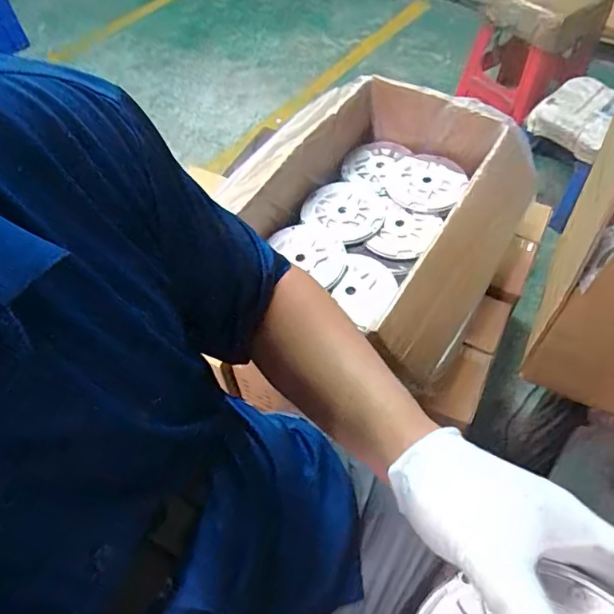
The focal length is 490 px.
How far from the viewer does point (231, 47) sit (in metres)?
2.284

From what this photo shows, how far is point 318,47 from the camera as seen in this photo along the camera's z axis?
227.0cm

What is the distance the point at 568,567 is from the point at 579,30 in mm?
1802

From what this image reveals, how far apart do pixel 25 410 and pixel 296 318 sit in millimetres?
207

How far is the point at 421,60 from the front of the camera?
88.29 inches

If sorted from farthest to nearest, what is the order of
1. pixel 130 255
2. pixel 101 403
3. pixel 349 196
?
pixel 349 196, pixel 130 255, pixel 101 403

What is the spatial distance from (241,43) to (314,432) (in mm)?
2222

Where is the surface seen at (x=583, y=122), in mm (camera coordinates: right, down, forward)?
(812, -542, 1444)

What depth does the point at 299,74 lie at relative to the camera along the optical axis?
2.194 metres

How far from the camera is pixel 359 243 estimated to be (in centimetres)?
78.0

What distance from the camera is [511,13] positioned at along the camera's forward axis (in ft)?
5.366

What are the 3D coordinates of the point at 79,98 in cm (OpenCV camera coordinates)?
(-11.7, -10.7, 25.2)

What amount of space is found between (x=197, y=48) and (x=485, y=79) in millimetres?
1305

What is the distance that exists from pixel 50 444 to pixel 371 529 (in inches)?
17.76

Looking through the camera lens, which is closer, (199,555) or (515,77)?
(199,555)

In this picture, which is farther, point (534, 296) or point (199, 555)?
point (534, 296)

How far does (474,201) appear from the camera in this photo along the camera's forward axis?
764 millimetres

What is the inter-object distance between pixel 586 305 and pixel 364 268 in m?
0.312

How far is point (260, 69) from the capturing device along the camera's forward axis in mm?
2201

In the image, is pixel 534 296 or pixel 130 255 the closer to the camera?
pixel 130 255

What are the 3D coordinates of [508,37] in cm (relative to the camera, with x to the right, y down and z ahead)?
(69.7, -93.3, 170.3)

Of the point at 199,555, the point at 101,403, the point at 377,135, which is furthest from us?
the point at 377,135

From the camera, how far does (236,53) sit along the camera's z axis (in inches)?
89.20
